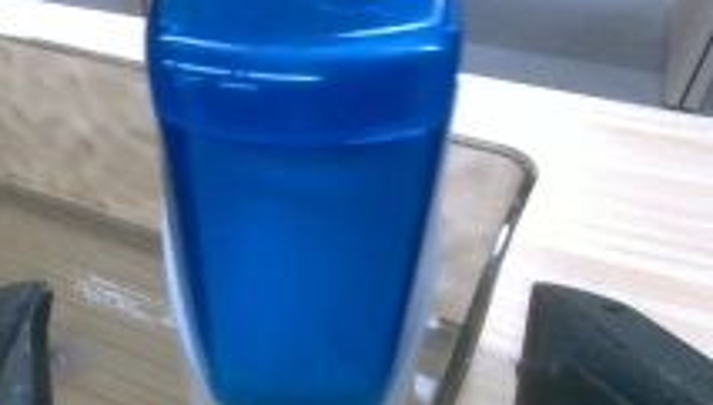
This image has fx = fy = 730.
Question: Let me know the depth of the spot at (477, 1). Measure in cm. Just the number.
Answer: 206.8

Question: Figure out whether the spot at (493, 363) or the spot at (175, 219) is nearer the camera.
Answer: spot at (175, 219)

Question: What's nearer the camera in this picture, the tall blue cap at (296, 212) or the spot at (450, 292)?
Answer: tall blue cap at (296, 212)

Question: distance from camera to the spot at (443, 239) (cm)? Just the number.
Answer: 26.6

